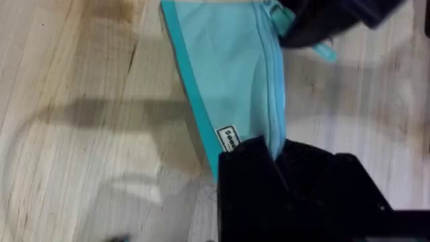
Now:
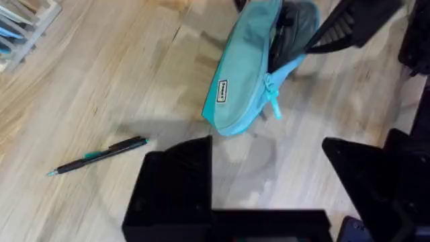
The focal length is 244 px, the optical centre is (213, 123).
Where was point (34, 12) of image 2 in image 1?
out of view
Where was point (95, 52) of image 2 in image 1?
out of view
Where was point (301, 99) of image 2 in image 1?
[327, 114]
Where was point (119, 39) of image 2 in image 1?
[36, 89]
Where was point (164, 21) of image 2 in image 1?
[107, 42]
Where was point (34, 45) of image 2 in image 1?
out of view
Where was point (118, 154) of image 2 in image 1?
out of view
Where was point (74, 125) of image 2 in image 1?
out of view
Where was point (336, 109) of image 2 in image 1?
[370, 117]
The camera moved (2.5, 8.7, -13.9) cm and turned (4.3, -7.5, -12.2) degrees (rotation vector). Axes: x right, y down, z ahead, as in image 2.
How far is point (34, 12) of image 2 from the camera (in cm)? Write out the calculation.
In image 1: out of view, so can't triangulate
Estimated depth ≈ 35.9 cm
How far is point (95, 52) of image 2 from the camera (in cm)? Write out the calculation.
In image 1: out of view, so can't triangulate
Estimated depth ≈ 37.7 cm
